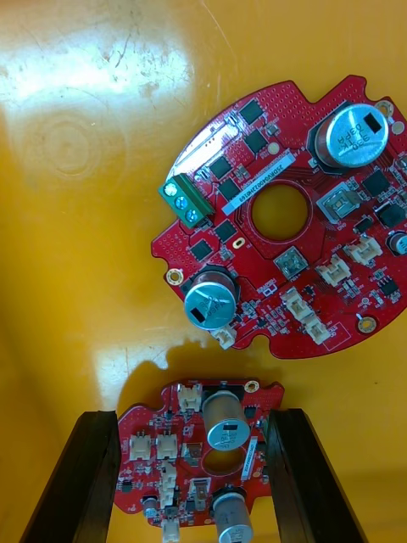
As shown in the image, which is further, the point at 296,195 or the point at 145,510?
the point at 145,510

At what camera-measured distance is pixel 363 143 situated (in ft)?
0.286

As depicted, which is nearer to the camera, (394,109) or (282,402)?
(394,109)

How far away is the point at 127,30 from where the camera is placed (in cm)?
9.9

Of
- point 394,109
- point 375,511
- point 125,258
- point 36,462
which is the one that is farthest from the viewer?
point 375,511

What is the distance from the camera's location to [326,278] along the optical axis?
0.349 ft

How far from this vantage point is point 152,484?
0.482ft

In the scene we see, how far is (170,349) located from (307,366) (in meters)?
0.058

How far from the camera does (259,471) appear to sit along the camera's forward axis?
0.156m

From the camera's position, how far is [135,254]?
12.3 centimetres

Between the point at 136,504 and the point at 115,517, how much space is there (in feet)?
0.117

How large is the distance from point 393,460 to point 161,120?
184 millimetres

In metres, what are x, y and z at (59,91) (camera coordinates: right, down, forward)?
(-0.043, -0.055, 0.105)

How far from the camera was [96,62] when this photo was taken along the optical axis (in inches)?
4.03

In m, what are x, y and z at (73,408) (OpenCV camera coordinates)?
(-0.055, 0.066, 0.150)

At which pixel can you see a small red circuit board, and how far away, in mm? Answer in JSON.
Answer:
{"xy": [199, 458], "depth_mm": 145}

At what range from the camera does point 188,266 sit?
11.7 centimetres

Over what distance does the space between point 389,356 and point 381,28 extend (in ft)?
0.387
